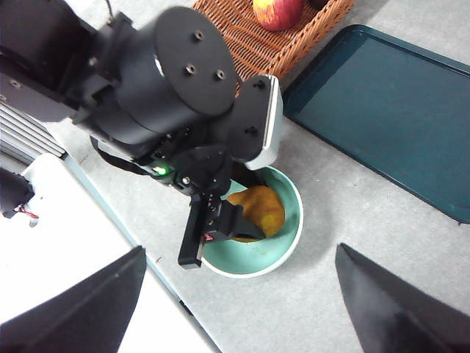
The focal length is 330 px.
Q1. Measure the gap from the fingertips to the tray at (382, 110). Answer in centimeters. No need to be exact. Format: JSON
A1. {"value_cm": 33}

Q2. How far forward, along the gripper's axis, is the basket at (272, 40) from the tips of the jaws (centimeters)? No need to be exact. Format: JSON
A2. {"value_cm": 42}

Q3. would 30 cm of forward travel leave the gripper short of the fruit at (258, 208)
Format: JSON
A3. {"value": false}

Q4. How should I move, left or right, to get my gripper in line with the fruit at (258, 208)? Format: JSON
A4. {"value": "right"}

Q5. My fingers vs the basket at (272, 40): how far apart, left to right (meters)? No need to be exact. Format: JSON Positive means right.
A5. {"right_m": 0.05}

